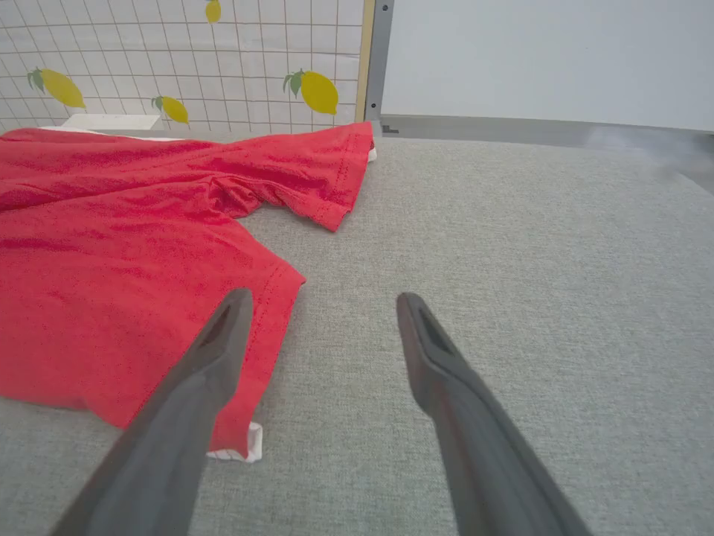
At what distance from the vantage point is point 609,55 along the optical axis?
92.1 centimetres

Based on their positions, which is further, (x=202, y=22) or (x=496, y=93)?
(x=496, y=93)

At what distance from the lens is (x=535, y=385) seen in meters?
0.188

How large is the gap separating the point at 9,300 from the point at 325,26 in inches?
28.12

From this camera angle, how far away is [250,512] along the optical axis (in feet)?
0.458

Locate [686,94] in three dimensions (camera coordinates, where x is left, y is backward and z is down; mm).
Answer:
(-834, -995, -441)

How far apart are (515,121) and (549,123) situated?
0.091m

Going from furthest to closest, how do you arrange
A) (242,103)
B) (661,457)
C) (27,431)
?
1. (242,103)
2. (661,457)
3. (27,431)

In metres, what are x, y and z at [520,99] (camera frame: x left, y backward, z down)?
(-0.421, -0.995, -0.435)

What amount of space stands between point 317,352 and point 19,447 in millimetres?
140

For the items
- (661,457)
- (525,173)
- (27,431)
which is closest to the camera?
(27,431)

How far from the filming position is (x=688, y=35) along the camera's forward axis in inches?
35.07

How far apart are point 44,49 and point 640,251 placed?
1037mm

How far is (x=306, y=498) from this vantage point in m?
0.145

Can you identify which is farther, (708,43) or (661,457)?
(708,43)

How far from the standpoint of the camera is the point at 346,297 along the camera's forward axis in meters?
0.211

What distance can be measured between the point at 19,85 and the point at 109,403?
3.239 feet

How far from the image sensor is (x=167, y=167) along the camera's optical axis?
24.8cm

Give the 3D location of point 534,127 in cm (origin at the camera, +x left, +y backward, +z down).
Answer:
(-47.9, -105.4, -38.1)

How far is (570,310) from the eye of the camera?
22.4 cm

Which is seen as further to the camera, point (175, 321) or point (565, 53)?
point (565, 53)

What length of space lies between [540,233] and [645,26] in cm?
95.7

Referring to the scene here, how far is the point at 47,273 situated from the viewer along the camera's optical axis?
0.189 m
